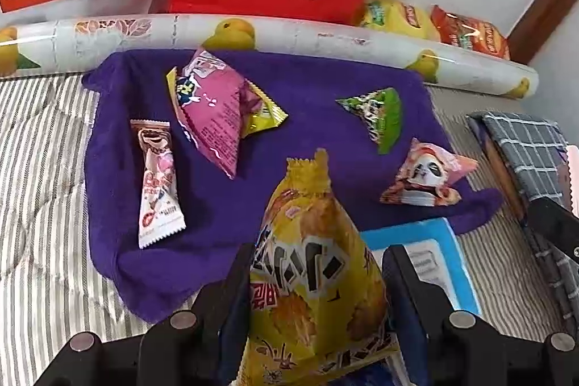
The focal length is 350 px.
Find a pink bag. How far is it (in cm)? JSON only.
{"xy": [214, 111], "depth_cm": 25.4}
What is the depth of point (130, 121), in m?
0.259
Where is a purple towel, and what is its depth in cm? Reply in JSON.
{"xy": [214, 214], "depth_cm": 26.3}
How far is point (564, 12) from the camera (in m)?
0.560
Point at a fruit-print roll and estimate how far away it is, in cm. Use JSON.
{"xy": [157, 34], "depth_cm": 28.5}
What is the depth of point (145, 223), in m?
0.213
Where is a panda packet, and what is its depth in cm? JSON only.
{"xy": [427, 177], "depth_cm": 30.2}
